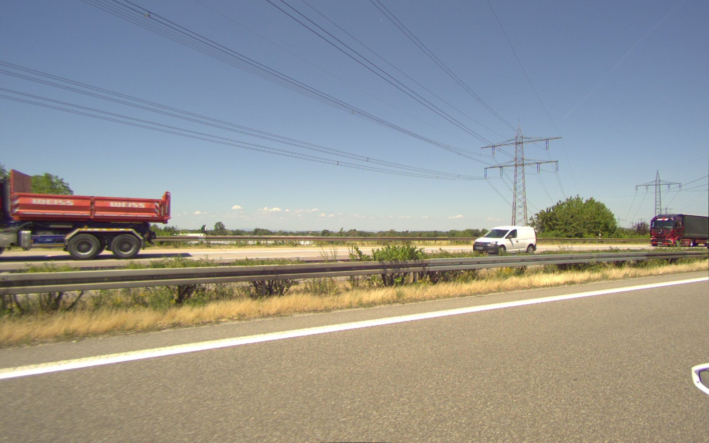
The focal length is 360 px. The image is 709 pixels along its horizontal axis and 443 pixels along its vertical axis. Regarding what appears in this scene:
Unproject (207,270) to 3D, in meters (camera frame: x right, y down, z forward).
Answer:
(-2.72, 0.80, 6.63)

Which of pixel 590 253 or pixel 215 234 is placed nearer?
pixel 590 253

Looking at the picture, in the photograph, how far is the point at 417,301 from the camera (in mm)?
7240

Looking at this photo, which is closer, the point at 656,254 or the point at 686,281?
the point at 686,281

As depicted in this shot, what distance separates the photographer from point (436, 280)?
925 cm

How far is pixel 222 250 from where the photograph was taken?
20443 mm

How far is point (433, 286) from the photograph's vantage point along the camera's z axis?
8.72 meters

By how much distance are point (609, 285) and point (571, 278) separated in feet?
4.18

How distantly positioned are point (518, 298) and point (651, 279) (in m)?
6.46

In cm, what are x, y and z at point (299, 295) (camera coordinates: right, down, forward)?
(-112, 133, 704)

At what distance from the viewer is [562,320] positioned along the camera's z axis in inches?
234

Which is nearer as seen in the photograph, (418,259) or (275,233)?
(418,259)

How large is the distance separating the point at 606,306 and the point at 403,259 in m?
4.21

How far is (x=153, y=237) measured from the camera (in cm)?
1670

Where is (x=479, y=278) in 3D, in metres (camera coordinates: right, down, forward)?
(3.22, 1.39, 9.60)

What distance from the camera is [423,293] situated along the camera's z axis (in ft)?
26.8

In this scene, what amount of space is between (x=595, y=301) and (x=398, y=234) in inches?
938

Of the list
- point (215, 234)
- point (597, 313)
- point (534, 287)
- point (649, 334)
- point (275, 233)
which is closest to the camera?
point (649, 334)

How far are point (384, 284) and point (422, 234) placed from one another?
28158 millimetres

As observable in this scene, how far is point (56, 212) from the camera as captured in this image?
16101mm

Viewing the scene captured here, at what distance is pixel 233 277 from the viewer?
6820mm

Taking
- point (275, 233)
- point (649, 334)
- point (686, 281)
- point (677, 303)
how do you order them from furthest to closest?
point (275, 233) → point (686, 281) → point (677, 303) → point (649, 334)

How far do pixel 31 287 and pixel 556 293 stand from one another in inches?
387
